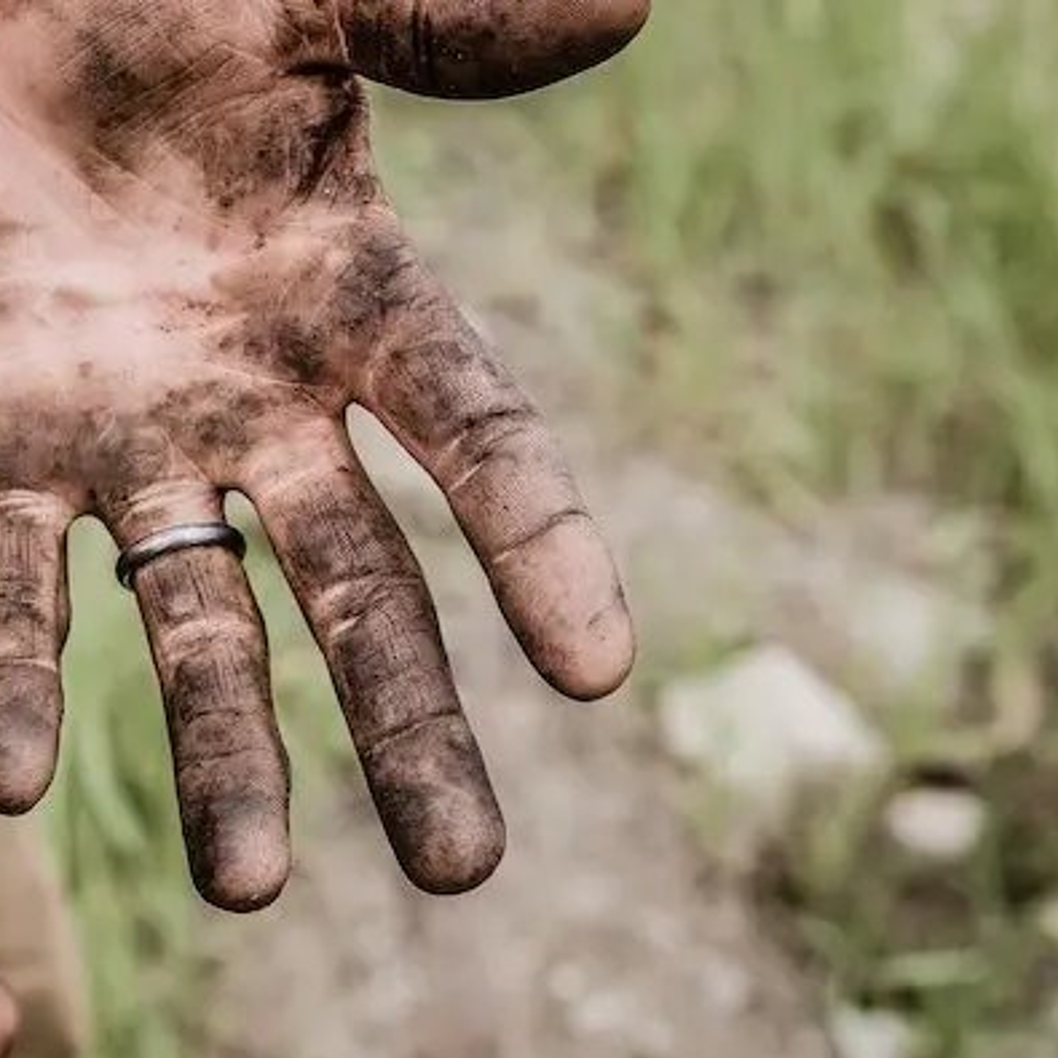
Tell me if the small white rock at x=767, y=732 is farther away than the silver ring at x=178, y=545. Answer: yes
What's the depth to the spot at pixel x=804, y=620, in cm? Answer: 124.7 cm
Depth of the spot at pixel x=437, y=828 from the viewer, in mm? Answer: 635 mm
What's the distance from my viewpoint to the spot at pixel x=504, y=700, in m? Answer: 1.213 m
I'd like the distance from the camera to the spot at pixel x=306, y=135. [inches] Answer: 27.5 in
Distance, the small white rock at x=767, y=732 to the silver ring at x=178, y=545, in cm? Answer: 53.8 cm
